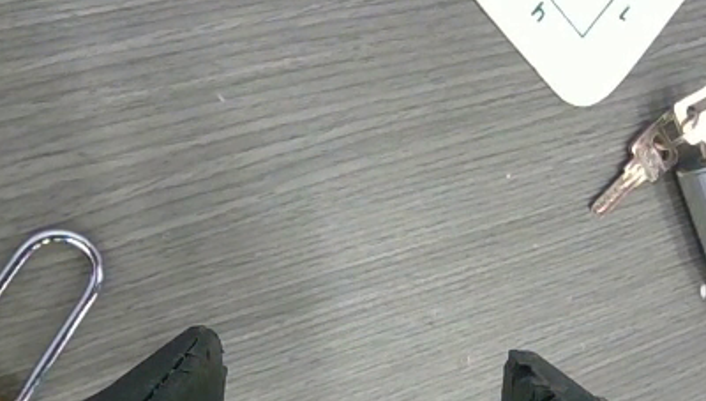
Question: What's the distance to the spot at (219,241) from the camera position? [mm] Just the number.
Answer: 224

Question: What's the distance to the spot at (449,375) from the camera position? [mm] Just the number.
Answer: 249

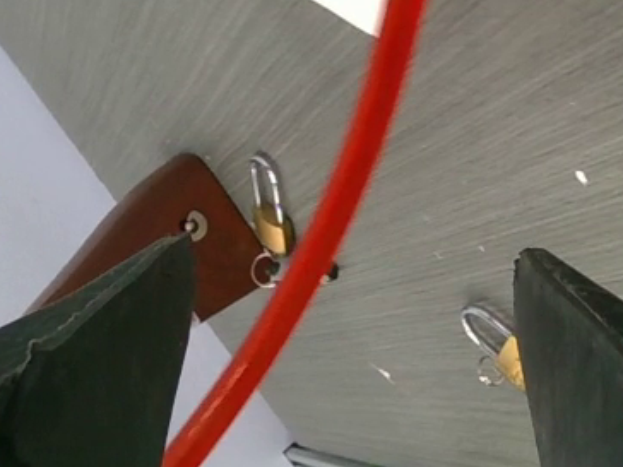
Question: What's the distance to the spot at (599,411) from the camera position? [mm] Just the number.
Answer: 95

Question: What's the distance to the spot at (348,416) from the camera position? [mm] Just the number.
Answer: 621

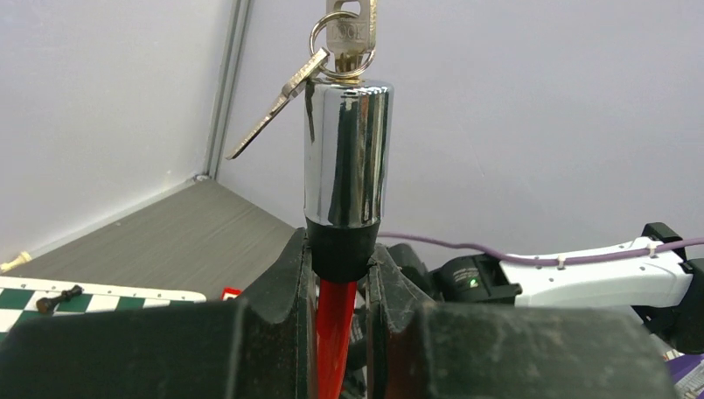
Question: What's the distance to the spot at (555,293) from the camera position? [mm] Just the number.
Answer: 384

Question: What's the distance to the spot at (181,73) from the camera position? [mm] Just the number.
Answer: 748

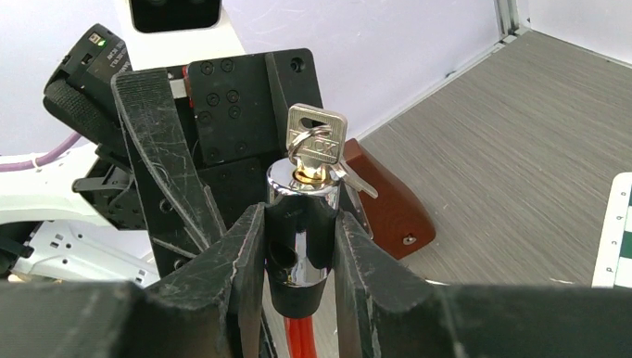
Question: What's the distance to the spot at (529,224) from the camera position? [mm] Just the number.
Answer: 548

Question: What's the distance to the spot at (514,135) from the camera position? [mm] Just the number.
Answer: 652

